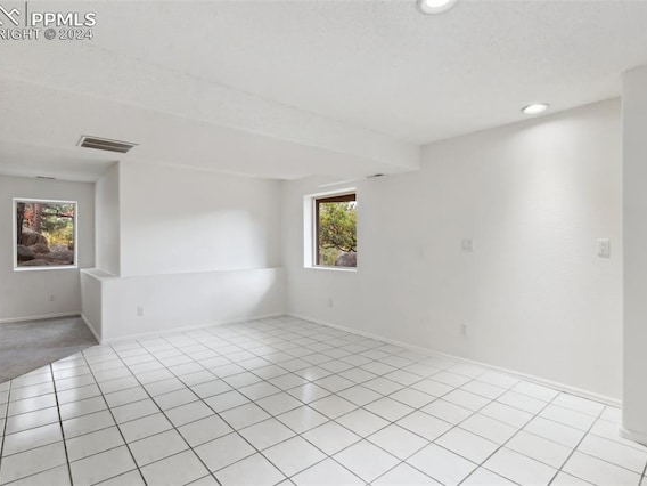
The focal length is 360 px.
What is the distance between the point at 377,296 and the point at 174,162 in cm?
299

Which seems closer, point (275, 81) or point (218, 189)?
point (275, 81)

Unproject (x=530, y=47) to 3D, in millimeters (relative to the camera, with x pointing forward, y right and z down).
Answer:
(2157, 1230, -1163)

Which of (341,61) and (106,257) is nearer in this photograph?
(341,61)

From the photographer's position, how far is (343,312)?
5.27 meters

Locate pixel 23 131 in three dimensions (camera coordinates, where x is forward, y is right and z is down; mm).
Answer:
(2729, -2314, -856)

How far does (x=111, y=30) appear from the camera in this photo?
1936 millimetres

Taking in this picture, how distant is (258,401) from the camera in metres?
2.93

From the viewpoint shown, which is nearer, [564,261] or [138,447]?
[138,447]

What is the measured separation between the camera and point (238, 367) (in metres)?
3.69

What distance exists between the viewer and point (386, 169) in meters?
4.24

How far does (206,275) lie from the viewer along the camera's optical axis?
214 inches

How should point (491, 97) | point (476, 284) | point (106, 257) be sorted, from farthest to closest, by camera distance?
point (106, 257) > point (476, 284) > point (491, 97)

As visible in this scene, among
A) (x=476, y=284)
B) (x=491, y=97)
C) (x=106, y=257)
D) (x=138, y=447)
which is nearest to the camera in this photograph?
(x=138, y=447)

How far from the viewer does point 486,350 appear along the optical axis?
3.69 meters

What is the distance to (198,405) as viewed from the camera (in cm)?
284

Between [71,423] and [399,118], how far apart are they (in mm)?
3588

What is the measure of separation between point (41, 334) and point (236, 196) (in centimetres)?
338

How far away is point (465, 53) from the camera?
2.21 metres

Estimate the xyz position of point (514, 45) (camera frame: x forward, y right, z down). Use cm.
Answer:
(213, 112, -116)

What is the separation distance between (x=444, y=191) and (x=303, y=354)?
8.05 feet

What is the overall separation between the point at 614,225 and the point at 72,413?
444 centimetres

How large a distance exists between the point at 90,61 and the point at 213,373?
9.12 ft
